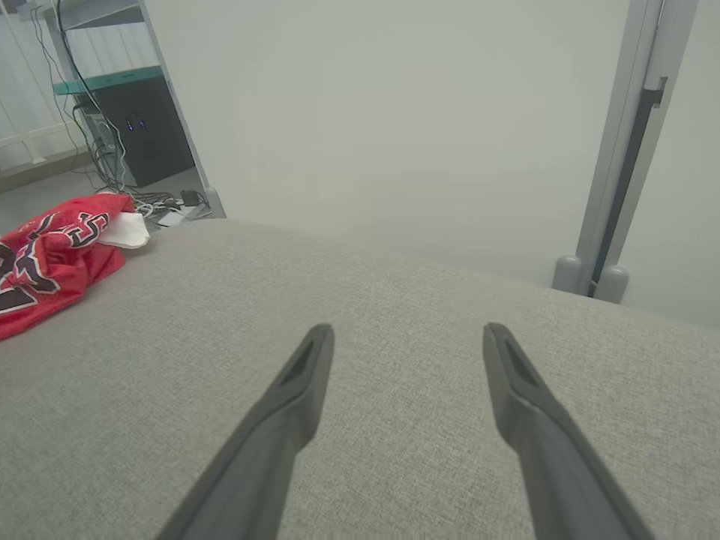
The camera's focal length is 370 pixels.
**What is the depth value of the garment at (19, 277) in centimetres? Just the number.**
37.1

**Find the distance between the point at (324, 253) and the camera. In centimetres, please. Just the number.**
44.2

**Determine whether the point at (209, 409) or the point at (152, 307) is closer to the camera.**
point at (209, 409)

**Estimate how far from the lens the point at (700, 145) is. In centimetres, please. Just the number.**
42.3

